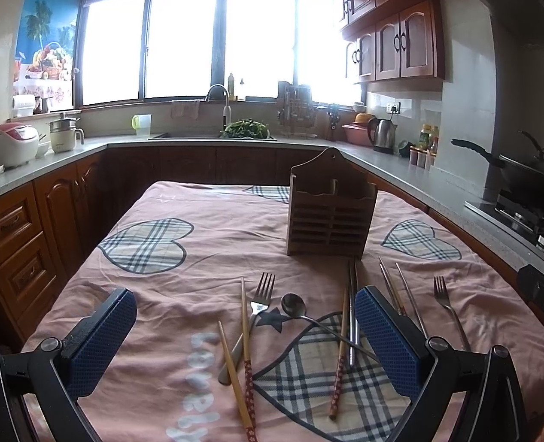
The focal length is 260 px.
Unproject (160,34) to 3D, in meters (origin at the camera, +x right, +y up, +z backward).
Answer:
(-0.924, 1.618, -1.729)

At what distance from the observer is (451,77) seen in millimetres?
842

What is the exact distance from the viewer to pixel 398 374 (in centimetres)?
7.0

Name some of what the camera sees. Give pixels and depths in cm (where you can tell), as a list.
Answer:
- rice cooker (8, 143)
- slatted wooden utensil holder (330, 216): 43.5 cm
- spoon (296, 308): 33.1 cm
- fork (261, 298): 34.8 cm

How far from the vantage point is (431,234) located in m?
0.56

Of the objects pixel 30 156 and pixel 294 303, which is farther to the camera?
pixel 30 156

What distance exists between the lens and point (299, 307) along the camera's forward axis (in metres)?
0.33

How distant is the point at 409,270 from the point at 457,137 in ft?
2.73

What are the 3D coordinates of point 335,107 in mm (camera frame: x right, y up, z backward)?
(491, 838, -1818)

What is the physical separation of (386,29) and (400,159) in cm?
81.2

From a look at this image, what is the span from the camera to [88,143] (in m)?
1.41

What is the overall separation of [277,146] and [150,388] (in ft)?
4.78

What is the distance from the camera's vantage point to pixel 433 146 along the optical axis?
119.6 centimetres

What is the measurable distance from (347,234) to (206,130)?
1.73 metres

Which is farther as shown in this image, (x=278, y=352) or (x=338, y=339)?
(x=338, y=339)

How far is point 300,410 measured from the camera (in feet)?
0.65

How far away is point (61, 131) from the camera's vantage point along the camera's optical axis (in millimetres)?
1042

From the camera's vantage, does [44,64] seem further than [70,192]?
Yes
